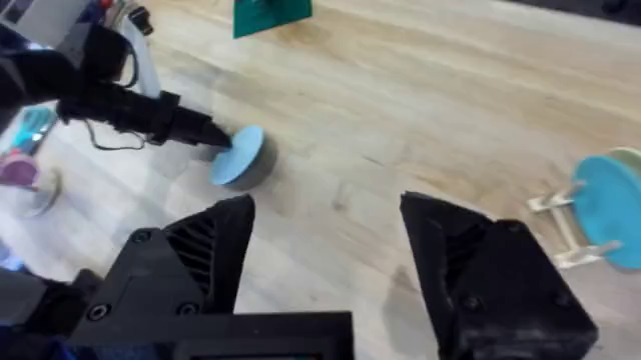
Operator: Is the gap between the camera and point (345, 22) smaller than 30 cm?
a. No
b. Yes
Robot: a.
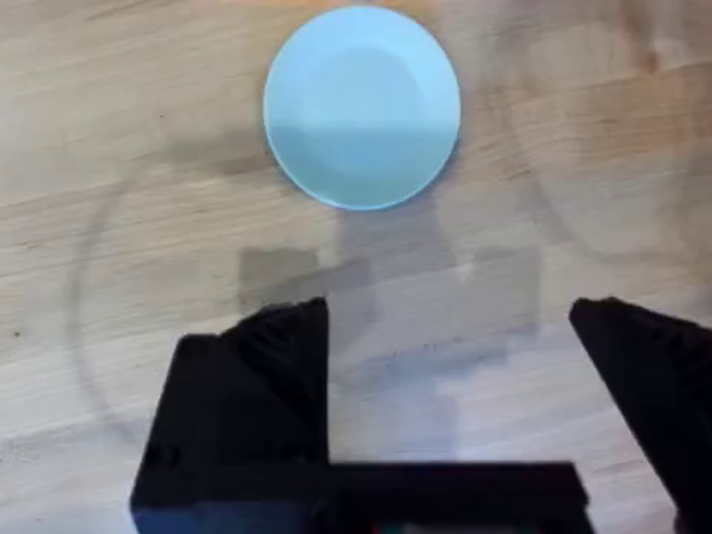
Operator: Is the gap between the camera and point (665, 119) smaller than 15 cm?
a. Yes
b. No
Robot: b.
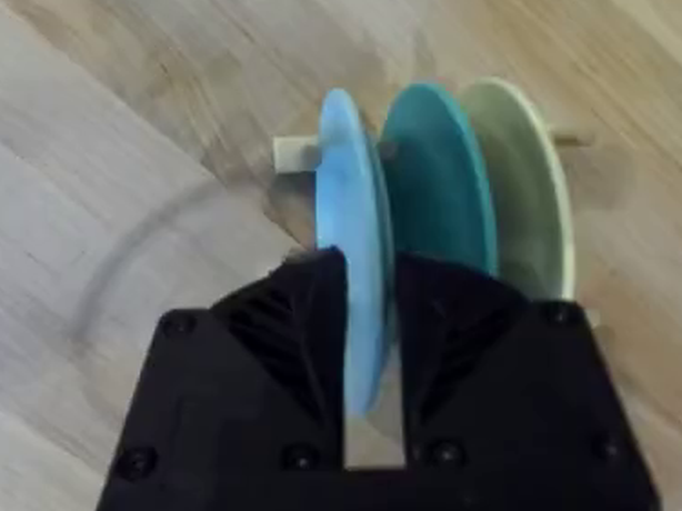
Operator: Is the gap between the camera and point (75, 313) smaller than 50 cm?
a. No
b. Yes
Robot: b.
